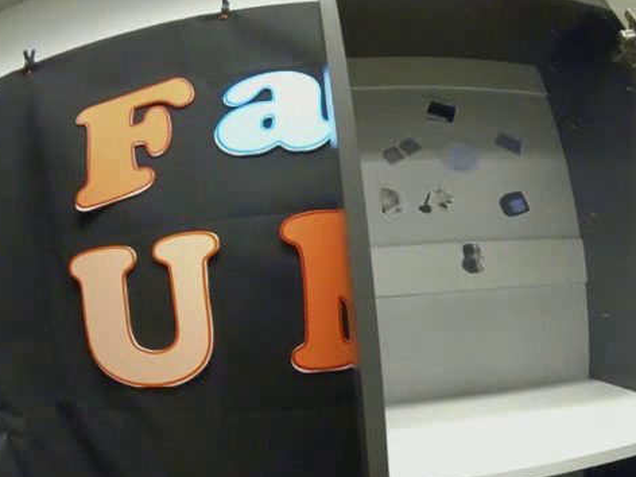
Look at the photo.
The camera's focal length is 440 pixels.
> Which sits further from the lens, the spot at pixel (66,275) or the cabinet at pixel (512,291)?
The spot at pixel (66,275).
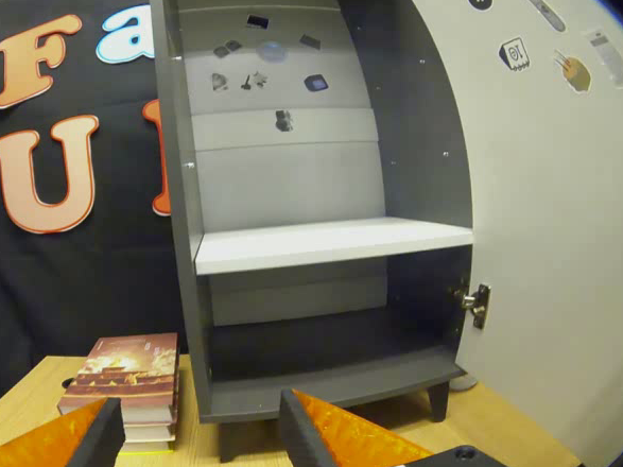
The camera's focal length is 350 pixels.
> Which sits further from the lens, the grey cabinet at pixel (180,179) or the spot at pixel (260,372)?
The spot at pixel (260,372).
